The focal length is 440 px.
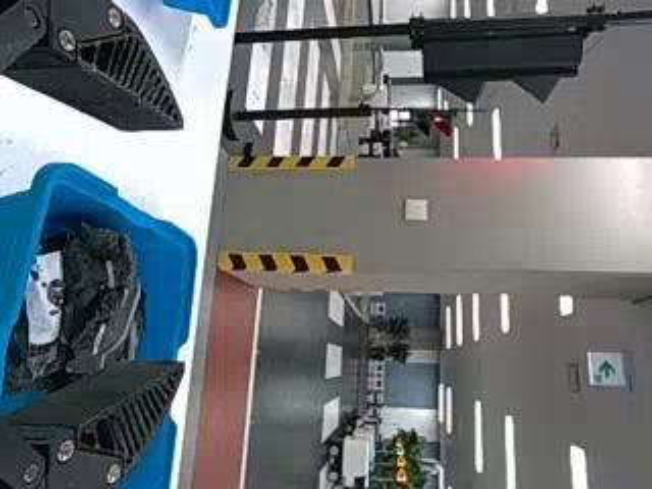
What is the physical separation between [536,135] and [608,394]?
2.959 metres

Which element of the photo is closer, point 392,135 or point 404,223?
point 404,223

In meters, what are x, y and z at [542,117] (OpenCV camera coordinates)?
(2.424, -1.425, 4.834)

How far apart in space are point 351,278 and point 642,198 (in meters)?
1.700

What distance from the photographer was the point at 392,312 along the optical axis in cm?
1037.9

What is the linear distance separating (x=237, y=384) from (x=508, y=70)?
101.43 inches

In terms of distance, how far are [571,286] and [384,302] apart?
308.05 inches

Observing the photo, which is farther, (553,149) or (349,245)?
(553,149)

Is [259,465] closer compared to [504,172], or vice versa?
[504,172]

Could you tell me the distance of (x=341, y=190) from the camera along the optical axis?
2.648 m

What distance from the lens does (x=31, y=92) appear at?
383 mm

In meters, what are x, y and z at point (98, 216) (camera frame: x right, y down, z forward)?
(-0.203, -0.025, 0.402)

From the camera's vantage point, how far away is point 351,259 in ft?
8.256

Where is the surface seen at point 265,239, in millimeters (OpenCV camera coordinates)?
(-353, -30, 2629)

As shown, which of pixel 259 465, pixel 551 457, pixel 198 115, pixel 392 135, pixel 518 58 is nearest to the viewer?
pixel 198 115

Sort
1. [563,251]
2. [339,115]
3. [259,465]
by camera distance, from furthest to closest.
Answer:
1. [259,465]
2. [339,115]
3. [563,251]

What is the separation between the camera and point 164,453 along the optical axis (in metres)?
0.469

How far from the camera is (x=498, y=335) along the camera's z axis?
6.861 meters

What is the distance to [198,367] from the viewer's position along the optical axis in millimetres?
2427

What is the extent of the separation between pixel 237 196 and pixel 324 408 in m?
5.014

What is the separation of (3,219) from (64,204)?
5.7 centimetres

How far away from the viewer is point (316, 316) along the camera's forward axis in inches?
236.58

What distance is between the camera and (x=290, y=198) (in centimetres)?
268.3
